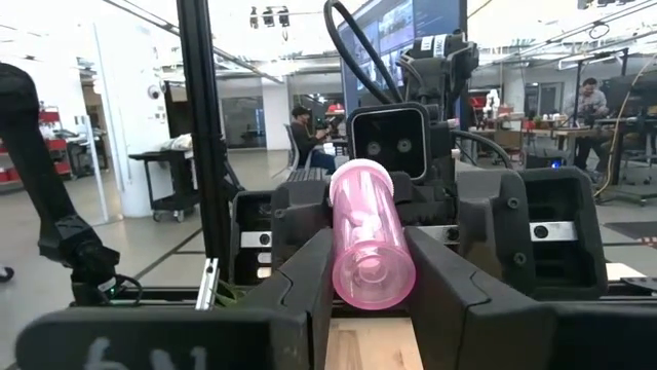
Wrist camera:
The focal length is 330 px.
The camera is separated from the point at x=584, y=75 by 4.42 metres.
The distance separating the point at x=514, y=33 and the point at x=320, y=190 is roughly 5.45 metres.
In this image, the depth of the point at x=320, y=190 is roughly 0.17 metres.
The picture puts the point at x=306, y=82 at a depth of 4.87 metres.
